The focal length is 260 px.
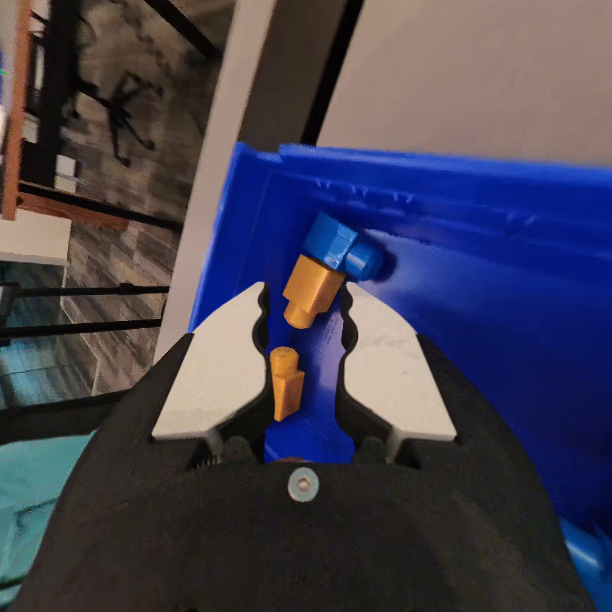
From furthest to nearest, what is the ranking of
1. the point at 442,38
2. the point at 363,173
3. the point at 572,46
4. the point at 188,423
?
the point at 442,38
the point at 572,46
the point at 363,173
the point at 188,423

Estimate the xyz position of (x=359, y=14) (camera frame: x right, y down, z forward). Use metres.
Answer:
(0.047, -0.254, 0.224)

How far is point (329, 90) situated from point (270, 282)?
0.622 feet

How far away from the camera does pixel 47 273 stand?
347.6 cm

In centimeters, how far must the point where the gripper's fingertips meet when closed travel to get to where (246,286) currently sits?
6.7

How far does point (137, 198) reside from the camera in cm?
208.8

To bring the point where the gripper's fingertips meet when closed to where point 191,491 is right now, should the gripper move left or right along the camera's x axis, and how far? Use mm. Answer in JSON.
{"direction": "left", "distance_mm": 21}

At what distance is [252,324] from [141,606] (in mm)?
69

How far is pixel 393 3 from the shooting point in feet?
0.647

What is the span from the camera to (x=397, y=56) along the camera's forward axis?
0.196 metres

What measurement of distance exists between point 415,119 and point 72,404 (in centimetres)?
96.7

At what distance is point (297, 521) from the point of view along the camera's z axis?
4.4cm

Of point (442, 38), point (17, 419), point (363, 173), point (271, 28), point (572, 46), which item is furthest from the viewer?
point (17, 419)

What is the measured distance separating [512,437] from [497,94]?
20.6 cm

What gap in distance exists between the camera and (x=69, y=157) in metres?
3.022

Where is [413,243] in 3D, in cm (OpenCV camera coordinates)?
(7.9, -4.6, 18.8)

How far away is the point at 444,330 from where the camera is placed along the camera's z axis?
0.178m

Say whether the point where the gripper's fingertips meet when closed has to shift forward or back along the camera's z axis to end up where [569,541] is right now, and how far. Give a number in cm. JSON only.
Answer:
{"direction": "back", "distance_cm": 1.8}

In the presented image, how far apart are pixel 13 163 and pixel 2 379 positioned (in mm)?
5588

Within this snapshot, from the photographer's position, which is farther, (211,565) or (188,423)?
(188,423)

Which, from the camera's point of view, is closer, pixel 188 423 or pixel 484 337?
pixel 188 423

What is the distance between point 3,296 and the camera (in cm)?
66.3

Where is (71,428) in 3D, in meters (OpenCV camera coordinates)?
(-0.634, 0.332, 0.695)

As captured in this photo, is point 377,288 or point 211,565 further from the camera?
point 377,288

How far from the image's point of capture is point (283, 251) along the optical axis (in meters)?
0.205

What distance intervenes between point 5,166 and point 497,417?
1.430 meters

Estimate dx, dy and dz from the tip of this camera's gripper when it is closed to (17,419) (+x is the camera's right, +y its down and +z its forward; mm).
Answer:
(-696, 285, 475)
